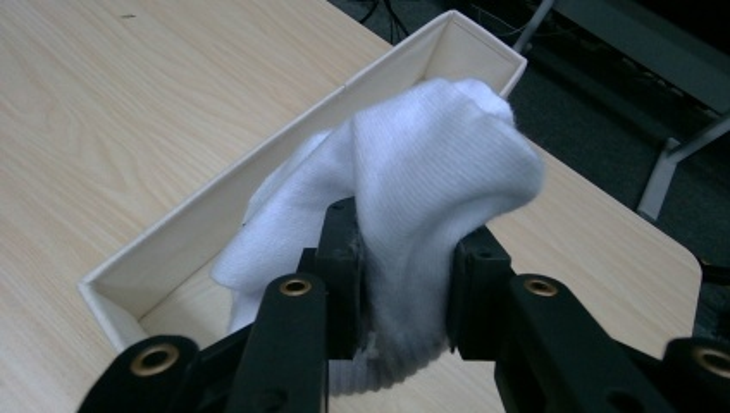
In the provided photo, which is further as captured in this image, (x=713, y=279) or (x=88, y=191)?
(x=713, y=279)

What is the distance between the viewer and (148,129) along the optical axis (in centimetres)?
35.9

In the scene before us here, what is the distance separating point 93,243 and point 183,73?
0.203m

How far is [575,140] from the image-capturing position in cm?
150.3

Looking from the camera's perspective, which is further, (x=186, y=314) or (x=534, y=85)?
(x=534, y=85)

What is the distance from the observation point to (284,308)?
0.064 metres

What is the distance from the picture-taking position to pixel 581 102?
1631 millimetres

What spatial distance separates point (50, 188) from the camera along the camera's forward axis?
314mm

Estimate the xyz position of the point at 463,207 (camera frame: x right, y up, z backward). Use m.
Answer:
(0.022, 0.000, -0.084)

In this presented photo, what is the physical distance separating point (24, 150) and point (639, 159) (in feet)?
6.171

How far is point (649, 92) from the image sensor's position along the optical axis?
5.849ft

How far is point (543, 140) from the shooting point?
1.463 meters

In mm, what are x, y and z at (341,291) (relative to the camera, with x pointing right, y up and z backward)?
(-5, -18, -77)

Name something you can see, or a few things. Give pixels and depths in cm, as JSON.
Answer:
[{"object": "bunched white sock", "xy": [414, 181], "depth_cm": 8.2}, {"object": "bin", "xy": [238, 203], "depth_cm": 27.5}]

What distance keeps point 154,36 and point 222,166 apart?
193 millimetres

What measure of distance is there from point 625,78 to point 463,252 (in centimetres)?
221.8

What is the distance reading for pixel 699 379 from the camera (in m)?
0.053
